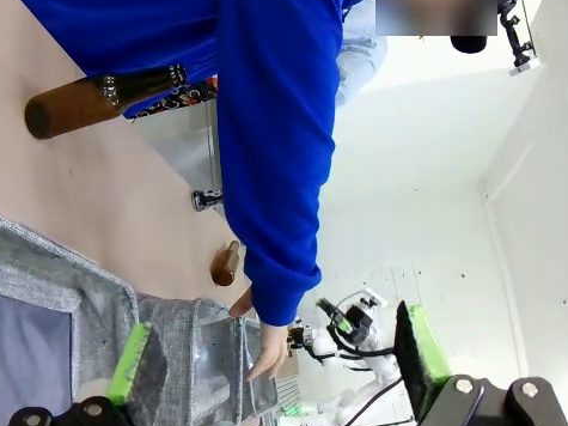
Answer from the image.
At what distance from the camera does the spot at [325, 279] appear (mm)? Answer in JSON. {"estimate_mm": 3958}
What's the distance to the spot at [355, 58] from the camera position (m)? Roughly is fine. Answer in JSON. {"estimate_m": 1.22}
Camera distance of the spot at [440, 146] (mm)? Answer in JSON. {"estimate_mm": 3014}
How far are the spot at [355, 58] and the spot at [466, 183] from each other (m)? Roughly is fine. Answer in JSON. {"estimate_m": 2.87}
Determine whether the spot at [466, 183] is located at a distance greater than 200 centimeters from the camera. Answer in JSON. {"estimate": true}
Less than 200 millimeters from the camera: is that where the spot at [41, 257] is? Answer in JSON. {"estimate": false}
